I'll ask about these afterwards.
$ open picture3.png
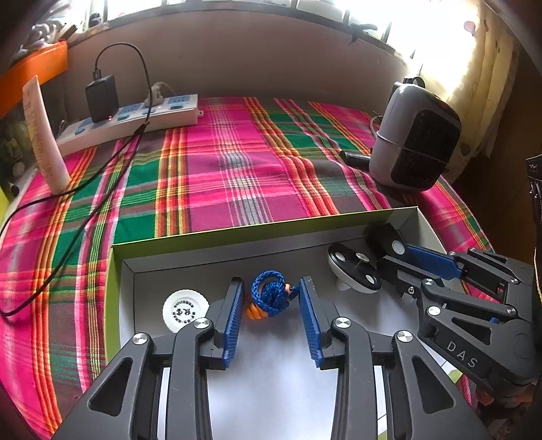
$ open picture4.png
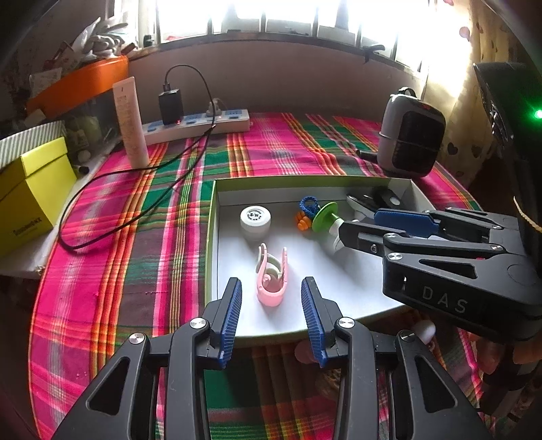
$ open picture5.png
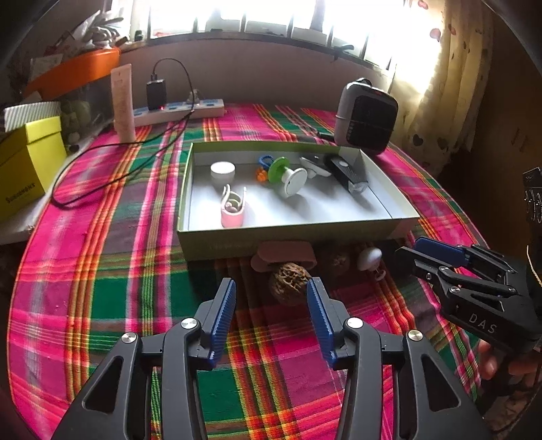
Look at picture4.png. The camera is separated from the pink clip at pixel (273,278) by 149 mm.
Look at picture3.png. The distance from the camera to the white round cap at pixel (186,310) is 96 mm.
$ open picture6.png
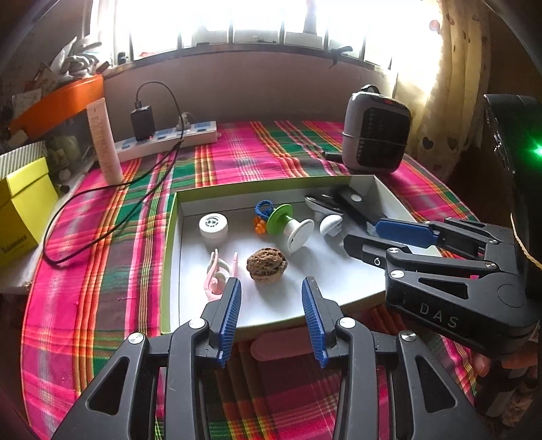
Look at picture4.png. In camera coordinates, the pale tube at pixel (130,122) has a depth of 215 mm.
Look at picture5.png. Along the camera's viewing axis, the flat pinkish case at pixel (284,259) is 148 mm out.
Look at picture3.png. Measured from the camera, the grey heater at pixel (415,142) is 166 mm away.
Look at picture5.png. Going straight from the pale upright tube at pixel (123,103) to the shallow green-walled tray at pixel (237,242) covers 314 mm.
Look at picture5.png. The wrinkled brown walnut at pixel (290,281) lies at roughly 135 mm from the camera.
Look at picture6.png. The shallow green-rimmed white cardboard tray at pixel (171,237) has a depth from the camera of 161 mm.
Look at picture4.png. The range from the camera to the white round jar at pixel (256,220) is 180 mm.
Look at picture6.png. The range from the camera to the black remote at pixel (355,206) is 213 mm.
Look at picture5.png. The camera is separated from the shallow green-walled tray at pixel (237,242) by 149 mm.
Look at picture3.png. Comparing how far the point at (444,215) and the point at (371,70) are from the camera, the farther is the point at (371,70).
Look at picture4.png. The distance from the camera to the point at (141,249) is 175 mm.
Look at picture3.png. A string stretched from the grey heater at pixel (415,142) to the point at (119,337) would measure 287 mm.
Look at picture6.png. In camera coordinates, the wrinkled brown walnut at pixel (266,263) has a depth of 152 mm.
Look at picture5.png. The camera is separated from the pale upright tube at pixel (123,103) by 229 mm.
